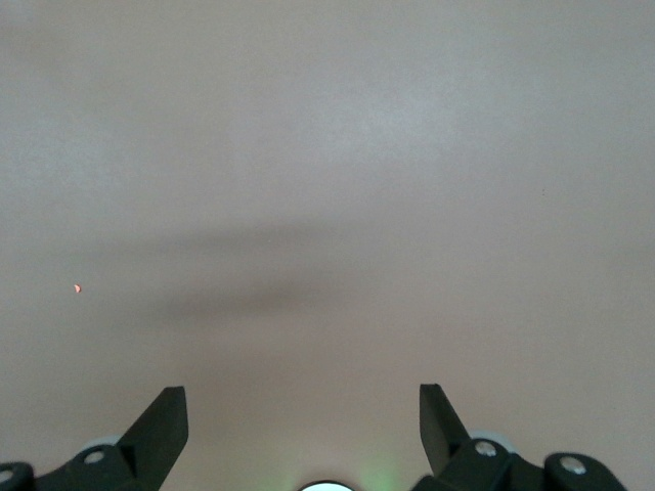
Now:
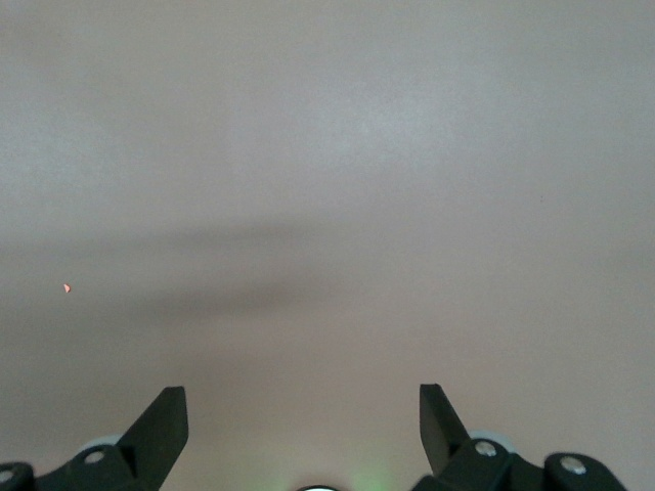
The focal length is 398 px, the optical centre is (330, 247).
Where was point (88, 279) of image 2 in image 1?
[97, 280]
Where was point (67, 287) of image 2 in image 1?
[77, 288]
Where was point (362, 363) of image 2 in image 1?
[367, 360]
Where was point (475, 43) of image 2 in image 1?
[473, 38]
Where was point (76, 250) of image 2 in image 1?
[85, 251]
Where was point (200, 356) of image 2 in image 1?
[206, 354]
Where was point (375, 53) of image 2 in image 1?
[373, 51]
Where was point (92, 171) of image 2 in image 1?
[99, 174]
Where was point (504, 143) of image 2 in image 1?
[504, 137]
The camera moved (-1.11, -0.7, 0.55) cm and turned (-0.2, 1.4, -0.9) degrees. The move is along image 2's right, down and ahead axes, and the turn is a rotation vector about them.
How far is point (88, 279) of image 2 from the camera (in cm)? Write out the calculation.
In image 1: (97, 280)
Lens distortion: small
Without the rotation = (97, 280) rotated by (0.2, -1.4, 0.9) degrees = (83, 275)
Disparity in x = 83 - 88 = -5 px, too small to triangulate
Depth by eye ≈ 62.2 cm
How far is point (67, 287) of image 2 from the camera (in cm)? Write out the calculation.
In image 1: (77, 288)
Lens distortion: small
Without the rotation = (77, 288) rotated by (0.2, -1.4, 0.9) degrees = (63, 283)
Disparity in x = 63 - 67 = -4 px, too small to triangulate
Depth by eye ≈ 62.4 cm
